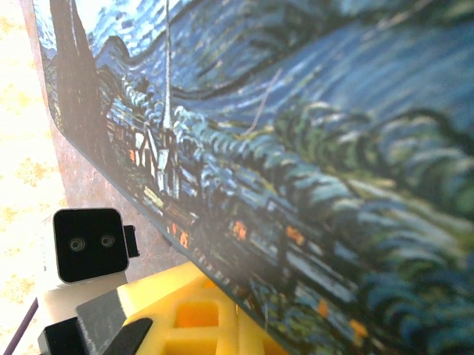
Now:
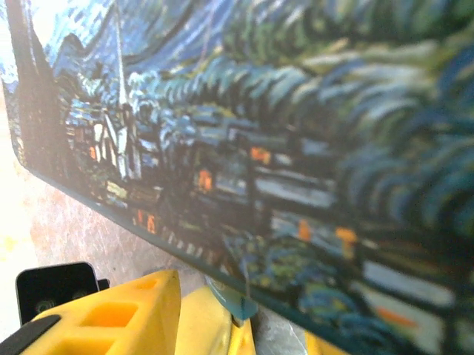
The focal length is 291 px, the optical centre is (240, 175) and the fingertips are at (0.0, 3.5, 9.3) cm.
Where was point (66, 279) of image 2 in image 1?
[96, 223]
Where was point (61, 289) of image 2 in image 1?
[91, 233]
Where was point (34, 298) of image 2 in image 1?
[68, 235]
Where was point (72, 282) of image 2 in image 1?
[102, 226]
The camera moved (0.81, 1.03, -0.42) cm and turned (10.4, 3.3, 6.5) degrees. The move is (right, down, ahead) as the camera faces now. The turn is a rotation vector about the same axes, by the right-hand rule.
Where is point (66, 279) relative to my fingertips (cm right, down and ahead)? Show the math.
Match in image 1: (96, 223)
Lens distortion: small
Corrected for the turn = (96, 223) rotated by (-10.4, -3.3, -6.5) degrees = (76, 301)
Shift in y = 301 - 279 = 22 px
Pixels from centre = 301 - 175 = 126 px
Depth = (focal length × move down - pixels from centre × move ahead) / shift = (291 × 1.03 - 126 × (-0.42)) / 22 = (299.73 - (-52.92)) / 22 = 352.65 / 22 = 16.0 cm
Right of the camera ≈ -9.7 cm
Down from the camera ≈ 5.9 cm
Offset = (right, down, depth) - fingertips = (-9.7, 5.9, 16.0) - (0.0, 3.5, 9.3) = (-9.7, 2.4, 6.7) cm
Between the fingers? no
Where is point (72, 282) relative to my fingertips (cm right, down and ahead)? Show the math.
Match in image 1: (102, 226)
Lens distortion: small
Corrected for the turn = (102, 226) rotated by (-10.4, -3.3, -6.5) degrees = (83, 303)
Shift in y = 303 - 282 = 21 px
Pixels from centre = 303 - 175 = 128 px
Depth = (focal length × move down - pixels from centre × move ahead) / shift = (291 × 1.03 - 128 × (-0.42)) / 21 = (299.73 - (-53.76)) / 21 = 353.49 / 21 = 16.8 cm
Right of the camera ≈ -9.7 cm
Down from the camera ≈ 6.4 cm
Offset = (right, down, depth) - fingertips = (-9.7, 6.4, 16.8) - (0.0, 3.5, 9.3) = (-9.7, 2.9, 7.5) cm
Between the fingers? no
